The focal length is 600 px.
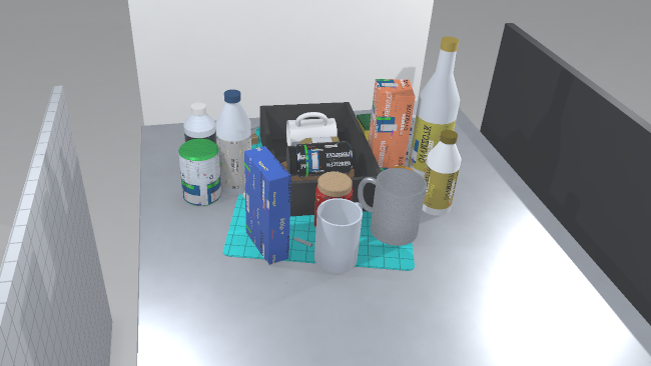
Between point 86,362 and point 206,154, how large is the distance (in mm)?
564

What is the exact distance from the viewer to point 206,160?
1076 millimetres

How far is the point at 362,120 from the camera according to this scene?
4.469ft

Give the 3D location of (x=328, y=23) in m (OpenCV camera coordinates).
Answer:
(0.007, -0.424, 1.598)

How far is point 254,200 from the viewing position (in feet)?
3.254

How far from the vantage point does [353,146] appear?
1301mm

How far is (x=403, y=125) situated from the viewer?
1159 mm

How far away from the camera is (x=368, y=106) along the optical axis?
1.778m

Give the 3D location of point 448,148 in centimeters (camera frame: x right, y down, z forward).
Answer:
(21.8, -6.2, 108.5)

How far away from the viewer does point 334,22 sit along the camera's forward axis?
1.601 metres

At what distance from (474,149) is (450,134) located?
297 millimetres

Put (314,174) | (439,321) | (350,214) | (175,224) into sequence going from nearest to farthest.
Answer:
1. (439,321)
2. (350,214)
3. (175,224)
4. (314,174)

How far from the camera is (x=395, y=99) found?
44.35 inches

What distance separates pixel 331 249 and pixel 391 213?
0.130m

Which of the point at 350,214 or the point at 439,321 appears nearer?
the point at 439,321

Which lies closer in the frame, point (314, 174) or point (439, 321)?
point (439, 321)

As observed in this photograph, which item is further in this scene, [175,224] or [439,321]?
[175,224]

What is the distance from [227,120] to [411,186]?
1.152ft

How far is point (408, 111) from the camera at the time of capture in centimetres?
114.2

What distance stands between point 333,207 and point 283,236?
0.096 meters

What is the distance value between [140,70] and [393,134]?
2.446 ft

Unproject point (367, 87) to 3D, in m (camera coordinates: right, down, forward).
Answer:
(0.119, -0.275, 1.740)

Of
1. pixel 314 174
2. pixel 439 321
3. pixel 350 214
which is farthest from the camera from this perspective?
pixel 314 174
